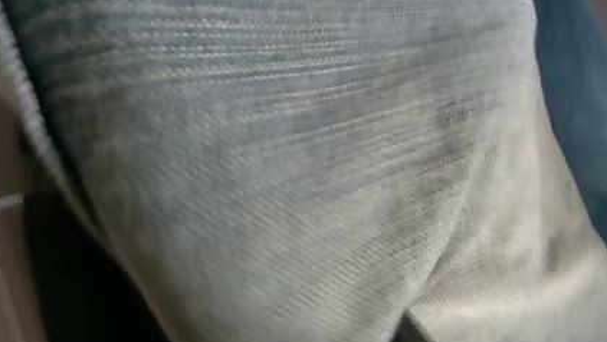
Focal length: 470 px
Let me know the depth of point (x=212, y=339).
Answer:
0.076 metres
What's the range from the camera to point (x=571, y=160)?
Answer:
0.217 metres
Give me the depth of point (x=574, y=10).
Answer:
0.239 metres
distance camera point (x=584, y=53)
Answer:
0.236 metres
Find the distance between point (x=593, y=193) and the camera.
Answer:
0.220 metres
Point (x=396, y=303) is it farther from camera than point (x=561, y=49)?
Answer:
No
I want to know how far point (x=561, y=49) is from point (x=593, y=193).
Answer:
0.074 metres
